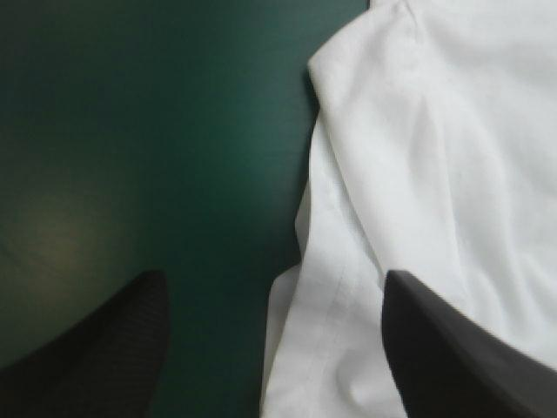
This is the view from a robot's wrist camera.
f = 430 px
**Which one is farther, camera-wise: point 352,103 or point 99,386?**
point 352,103

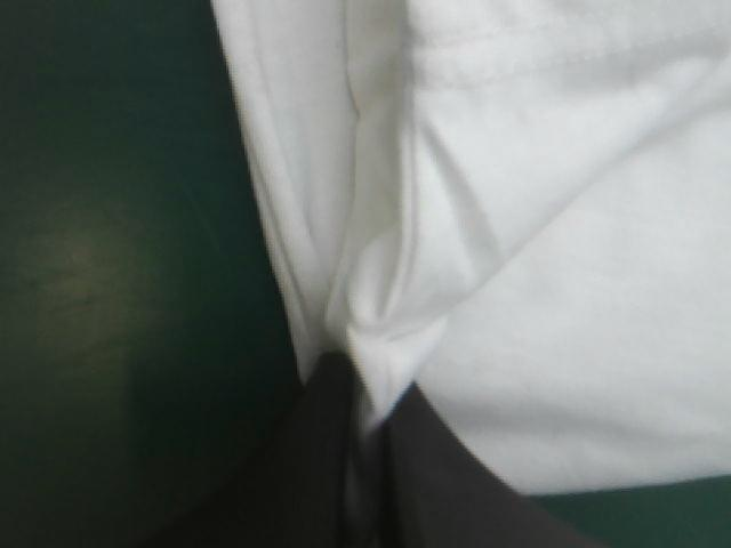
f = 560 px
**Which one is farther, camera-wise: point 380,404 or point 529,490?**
point 529,490

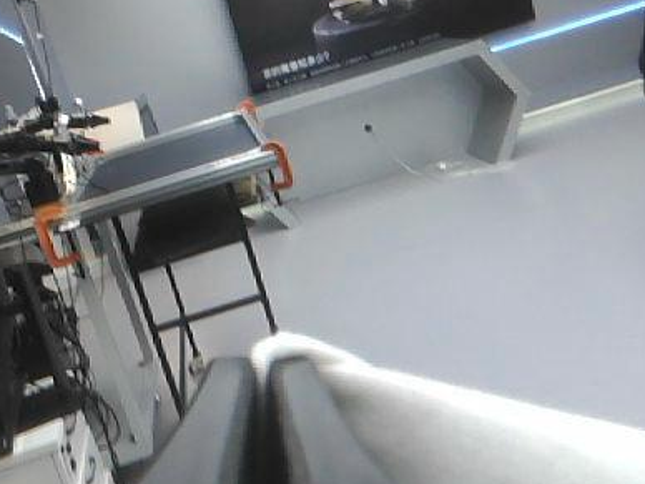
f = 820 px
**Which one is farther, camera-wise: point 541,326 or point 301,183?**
point 301,183

